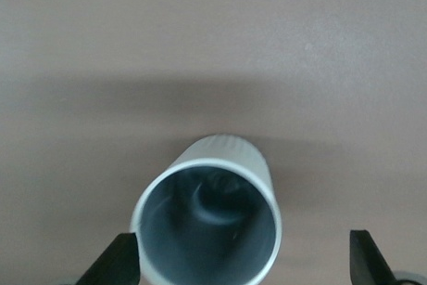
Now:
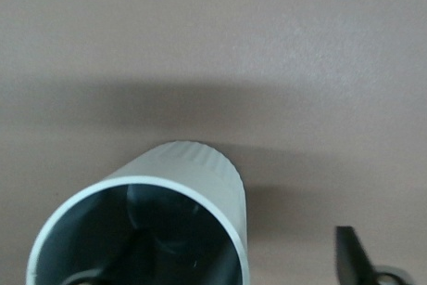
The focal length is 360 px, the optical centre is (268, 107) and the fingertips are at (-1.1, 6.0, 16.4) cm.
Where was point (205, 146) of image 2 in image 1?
[238, 138]
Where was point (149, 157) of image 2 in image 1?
[202, 147]
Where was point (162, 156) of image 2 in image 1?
[211, 146]
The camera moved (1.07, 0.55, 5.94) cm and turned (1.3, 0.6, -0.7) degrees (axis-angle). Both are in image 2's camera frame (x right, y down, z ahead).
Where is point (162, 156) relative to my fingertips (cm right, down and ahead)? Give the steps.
Match in image 1: (211, 146)
Lens distortion: small
With the camera's turn undone = (211, 146) rotated by (-1.3, -0.6, 0.7) degrees = (206, 154)
Shift in x = 206 - 162 = 44 px
Pixels from centre = 206 - 268 = -62 px
Depth = (focal length · move right - pixels from centre · move ahead) / shift = (360 · 1.07 - (-62) · 5.94) / 44 = (385.2 - (-368.28)) / 44 = 753.48 / 44 = 17.1 cm
Right of the camera = (x - centre x) · depth / focal length = (162 - 268) · 17.1 / 360 = -5.0 cm
Down from the camera = (y - centre y) · depth / focal length = (156 - 107) · 17.1 / 360 = 2.3 cm
Offset = (right, down, depth) - fingertips = (-5.0, 2.3, 17.1) - (-1.1, 6.0, 16.4) = (-3.9, -3.7, 0.7) cm
Between the fingers? no
